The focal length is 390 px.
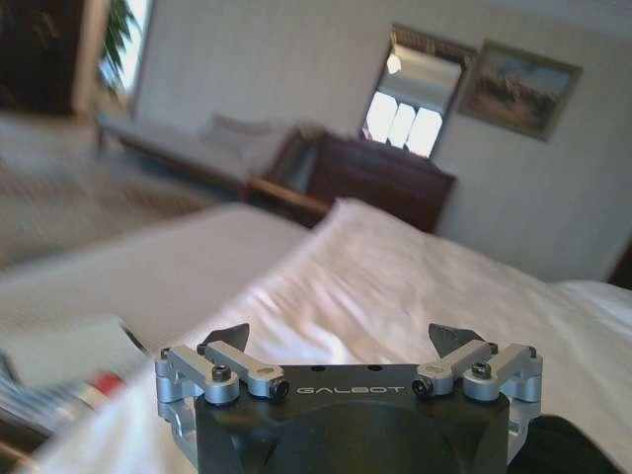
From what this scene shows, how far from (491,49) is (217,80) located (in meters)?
2.451

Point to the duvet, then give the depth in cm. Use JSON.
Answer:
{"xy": [395, 286], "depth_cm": 87.2}

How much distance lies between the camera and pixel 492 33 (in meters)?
3.160

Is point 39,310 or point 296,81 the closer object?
point 39,310

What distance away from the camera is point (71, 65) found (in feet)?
13.423

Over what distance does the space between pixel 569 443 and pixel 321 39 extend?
3647mm

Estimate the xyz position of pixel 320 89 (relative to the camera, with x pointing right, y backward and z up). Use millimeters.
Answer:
(28, -3550, 1380)

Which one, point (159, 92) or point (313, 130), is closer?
point (313, 130)

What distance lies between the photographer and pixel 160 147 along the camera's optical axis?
3.213 m

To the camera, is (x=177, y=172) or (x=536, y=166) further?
(x=177, y=172)

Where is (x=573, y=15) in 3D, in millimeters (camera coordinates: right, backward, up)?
(1992, -3016, 1754)

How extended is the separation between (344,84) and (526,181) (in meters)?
1.806

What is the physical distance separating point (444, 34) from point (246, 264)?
9.890 feet

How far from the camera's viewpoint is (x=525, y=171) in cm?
332.2

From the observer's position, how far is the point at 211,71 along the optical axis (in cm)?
372.9

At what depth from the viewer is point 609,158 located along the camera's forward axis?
316.4 centimetres

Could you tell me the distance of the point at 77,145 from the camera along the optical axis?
138.26 inches

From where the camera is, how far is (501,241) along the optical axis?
11.411ft
